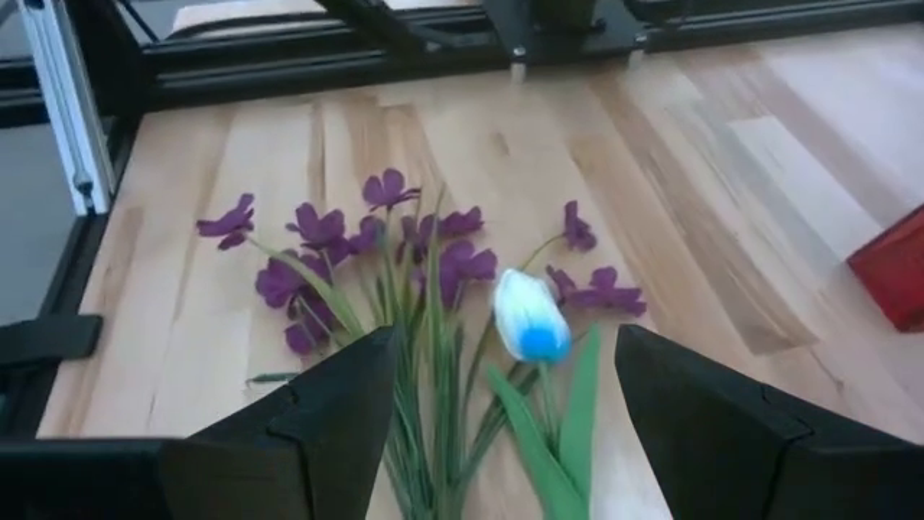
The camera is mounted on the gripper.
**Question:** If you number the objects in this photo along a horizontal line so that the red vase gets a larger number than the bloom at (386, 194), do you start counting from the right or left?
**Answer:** left

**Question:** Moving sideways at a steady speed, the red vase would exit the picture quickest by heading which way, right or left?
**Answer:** right

